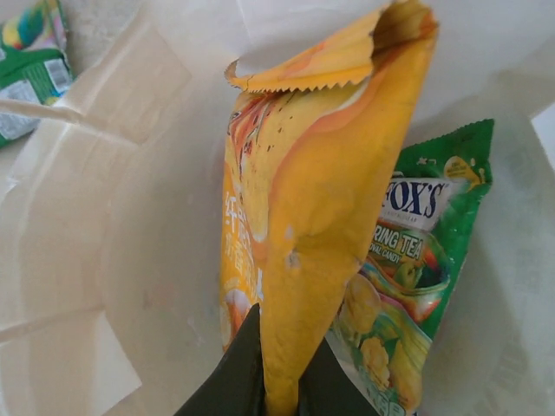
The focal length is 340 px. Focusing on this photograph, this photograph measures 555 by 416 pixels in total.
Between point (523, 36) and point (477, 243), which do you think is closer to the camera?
point (523, 36)

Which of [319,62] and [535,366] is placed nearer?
[319,62]

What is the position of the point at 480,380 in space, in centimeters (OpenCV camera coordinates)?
(9.6, 8.2, 15.8)

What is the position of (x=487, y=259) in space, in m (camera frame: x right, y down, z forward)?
(0.106, 0.027, 0.169)

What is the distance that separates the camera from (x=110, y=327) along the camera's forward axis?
0.146 m

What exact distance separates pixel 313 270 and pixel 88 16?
0.460 metres

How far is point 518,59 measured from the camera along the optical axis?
127 mm

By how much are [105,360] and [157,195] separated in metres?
0.083

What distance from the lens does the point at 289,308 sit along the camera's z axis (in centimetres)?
6.5

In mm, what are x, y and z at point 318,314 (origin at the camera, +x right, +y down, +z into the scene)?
(8, 20, 64)

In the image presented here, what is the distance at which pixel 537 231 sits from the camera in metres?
0.139

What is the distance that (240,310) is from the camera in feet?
0.443

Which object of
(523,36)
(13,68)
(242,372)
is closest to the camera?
(242,372)

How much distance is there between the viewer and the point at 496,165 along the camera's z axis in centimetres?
15.8

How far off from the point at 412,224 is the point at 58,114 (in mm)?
180

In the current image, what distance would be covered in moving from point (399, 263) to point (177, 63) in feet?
0.518

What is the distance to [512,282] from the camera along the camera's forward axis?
0.502ft

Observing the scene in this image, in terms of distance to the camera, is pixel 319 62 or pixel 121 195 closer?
pixel 319 62

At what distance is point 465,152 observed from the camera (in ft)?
0.571

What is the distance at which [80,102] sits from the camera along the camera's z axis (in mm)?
112

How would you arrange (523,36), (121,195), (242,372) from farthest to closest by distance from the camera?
(121,195), (523,36), (242,372)

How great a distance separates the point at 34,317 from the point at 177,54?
107 mm
